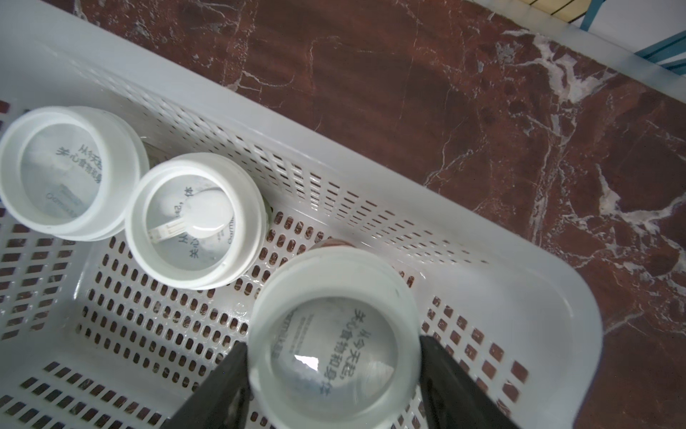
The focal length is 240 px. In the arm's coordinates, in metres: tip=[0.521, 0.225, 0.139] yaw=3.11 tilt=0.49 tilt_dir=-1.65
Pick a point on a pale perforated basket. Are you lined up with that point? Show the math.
Pale perforated basket: at (113, 343)
Where the gripper would land: (338, 348)
Error right in the picture ≈ -0.196 m
Error up in the picture ≈ -0.057 m (as if seen from straight overhead; perspective puts the point's pixel above the landing spot)
Picture right, in the arm's axes = (cos(yaw), sin(yaw)) = (cos(3.11), sin(3.11)) = (-1.000, 0.032)
Picture up, in the arm's axes = (-sin(yaw), cos(yaw)) = (-0.032, -1.000)
Move = error right * picture right + error up * picture up = -0.196 * (-1.000, 0.032) + (-0.057) * (-0.032, -1.000) = (0.198, 0.051) m
Goal = tip + move = (0.521, 0.225) + (0.198, 0.051) = (0.719, 0.276) m
Length of the move = sqrt(0.198^2 + 0.051^2) = 0.204 m
Lined up (within 0.02 m)? 0.204 >= 0.02, so no
